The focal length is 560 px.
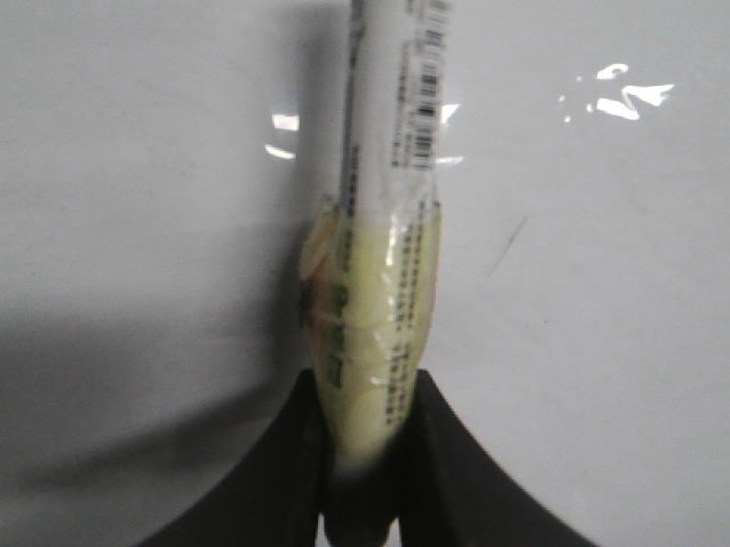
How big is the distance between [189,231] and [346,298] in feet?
0.158

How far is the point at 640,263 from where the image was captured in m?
0.152

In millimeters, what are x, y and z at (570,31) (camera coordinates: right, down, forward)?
(46, -54, 125)

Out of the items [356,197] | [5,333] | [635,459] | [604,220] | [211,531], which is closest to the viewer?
[211,531]

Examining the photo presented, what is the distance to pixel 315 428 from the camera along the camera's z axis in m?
0.090

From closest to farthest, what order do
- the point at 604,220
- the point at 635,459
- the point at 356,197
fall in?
the point at 356,197 < the point at 604,220 < the point at 635,459

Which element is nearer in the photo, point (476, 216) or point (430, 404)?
point (430, 404)

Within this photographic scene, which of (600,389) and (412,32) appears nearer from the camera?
(412,32)

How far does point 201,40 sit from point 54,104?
0.031 metres

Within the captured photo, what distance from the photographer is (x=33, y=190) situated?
113mm

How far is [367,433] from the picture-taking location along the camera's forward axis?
0.316ft

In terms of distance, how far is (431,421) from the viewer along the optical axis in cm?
9.2

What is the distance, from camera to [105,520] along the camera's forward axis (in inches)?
5.58

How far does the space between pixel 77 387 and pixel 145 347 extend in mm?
17

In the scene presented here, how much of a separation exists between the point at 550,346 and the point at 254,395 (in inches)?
3.12

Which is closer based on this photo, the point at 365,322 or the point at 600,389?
the point at 365,322

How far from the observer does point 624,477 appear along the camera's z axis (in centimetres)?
17.9

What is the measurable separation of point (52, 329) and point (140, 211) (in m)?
0.032

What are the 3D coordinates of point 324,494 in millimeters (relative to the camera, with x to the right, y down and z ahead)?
(-7, 36, 95)

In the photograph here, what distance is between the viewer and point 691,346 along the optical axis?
0.166 metres

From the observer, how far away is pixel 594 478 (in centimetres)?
17.6

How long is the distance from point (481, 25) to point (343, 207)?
0.060 metres

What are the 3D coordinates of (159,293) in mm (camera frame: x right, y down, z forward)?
(-45, 4, 126)
